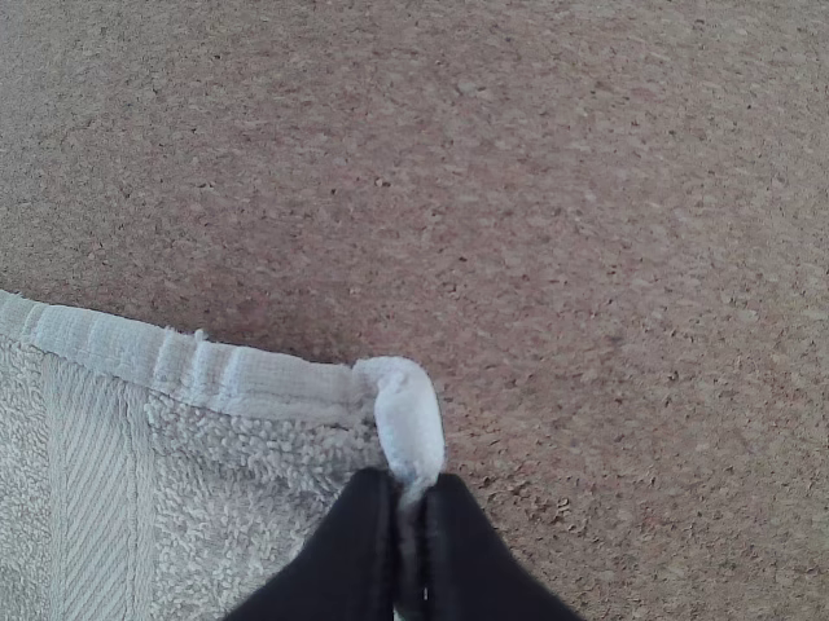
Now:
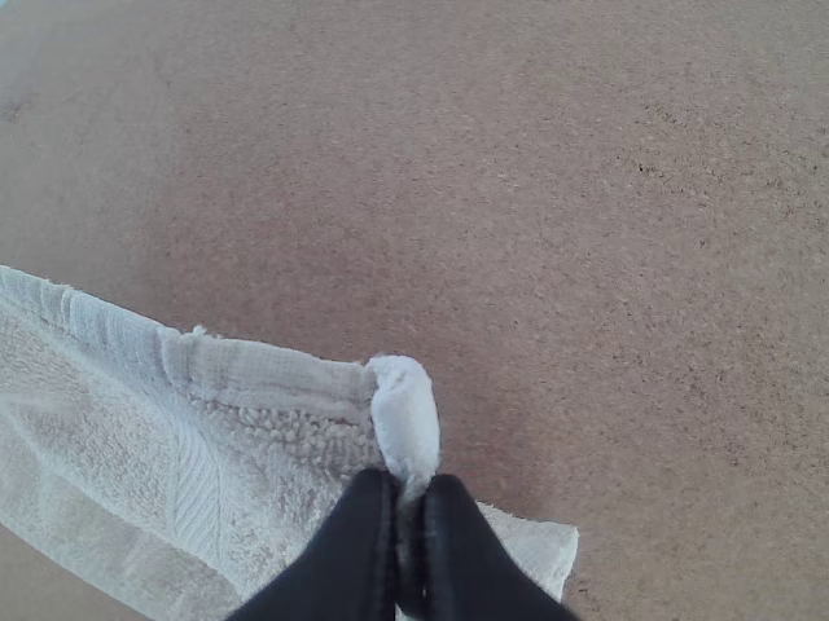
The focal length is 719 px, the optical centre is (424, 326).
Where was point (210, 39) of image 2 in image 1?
out of view
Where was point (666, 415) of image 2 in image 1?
out of view
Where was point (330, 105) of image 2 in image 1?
out of view
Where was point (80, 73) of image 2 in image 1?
out of view
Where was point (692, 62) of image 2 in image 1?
[620, 340]
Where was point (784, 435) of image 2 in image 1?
out of view
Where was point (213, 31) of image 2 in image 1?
out of view
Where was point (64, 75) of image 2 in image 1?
out of view
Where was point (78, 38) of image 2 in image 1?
out of view
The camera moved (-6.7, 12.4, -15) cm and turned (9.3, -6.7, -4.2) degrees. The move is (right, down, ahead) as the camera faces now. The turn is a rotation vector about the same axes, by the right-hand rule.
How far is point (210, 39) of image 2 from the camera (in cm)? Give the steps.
Match in image 1: out of view, so can't triangulate
Estimated depth: about 32.3 cm
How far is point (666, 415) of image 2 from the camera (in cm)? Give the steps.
Match in image 1: out of view, so can't triangulate
Estimated depth: about 22.8 cm
